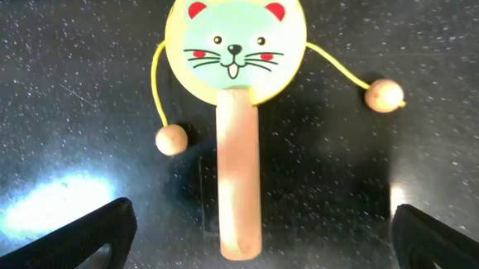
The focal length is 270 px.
- Which way in the onboard image, up or down, gets the tool pointing at the cat-faced rattle drum at (237, 95)?
- up
- What's the horizontal offset of the cat-faced rattle drum at (237, 95) from the tool tip in this view?
- left by 0.008 metres
- Camera distance of the cat-faced rattle drum at (237, 95)?
- ~0.080 metres
